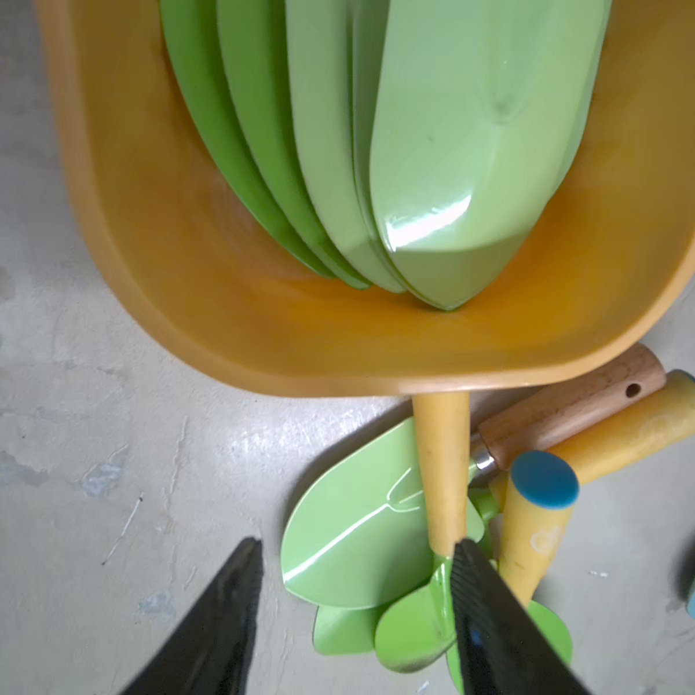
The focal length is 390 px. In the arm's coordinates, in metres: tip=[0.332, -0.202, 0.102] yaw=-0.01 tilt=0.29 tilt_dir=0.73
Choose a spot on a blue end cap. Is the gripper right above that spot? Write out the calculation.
Blue end cap: pixel (544, 479)
Where the gripper would land: (328, 408)
Error right in the image ~ 0.080 m
Error up in the image ~ -0.017 m
Image right, in the arm's axes = (cos(yaw), sin(yaw)) = (cos(-0.01), sin(-0.01)) = (1.000, -0.010)
Image up, in the arm's axes = (-sin(yaw), cos(yaw)) = (0.010, 1.000)
Move = error right * image right + error up * image up = 0.080 * (1.000, -0.010) + (-0.017) * (0.010, 1.000) = (0.080, -0.018) m
Target = tip + move = (0.332, -0.202) + (0.080, -0.018) = (0.412, -0.220) m
Length of the move = sqrt(0.080**2 + (-0.018)**2) = 0.082 m
Lined up (within 0.02 m)? 0.082 >= 0.02, so no
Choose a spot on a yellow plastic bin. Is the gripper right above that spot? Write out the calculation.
Yellow plastic bin: pixel (602, 300)
Where the gripper would land: (328, 408)
Error right in the image ~ 0.083 m
Error up in the image ~ 0.052 m
Image right, in the arm's axes = (cos(yaw), sin(yaw)) = (cos(-0.01), sin(-0.01)) = (1.000, -0.010)
Image up, in the arm's axes = (-sin(yaw), cos(yaw)) = (0.010, 1.000)
Move = error right * image right + error up * image up = 0.083 * (1.000, -0.010) + 0.052 * (0.010, 1.000) = (0.084, 0.051) m
Target = tip + move = (0.332, -0.202) + (0.084, 0.051) = (0.416, -0.151) m
Length of the move = sqrt(0.084**2 + 0.051**2) = 0.098 m
Lined up (within 0.02 m)? 0.098 >= 0.02, so no
